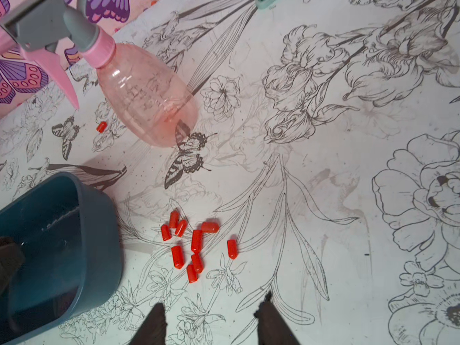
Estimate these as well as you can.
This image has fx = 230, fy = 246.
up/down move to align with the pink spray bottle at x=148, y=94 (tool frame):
5.8 centimeters up
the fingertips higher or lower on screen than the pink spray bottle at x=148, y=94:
lower
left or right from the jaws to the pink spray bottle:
left
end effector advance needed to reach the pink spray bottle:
19.0 centimeters
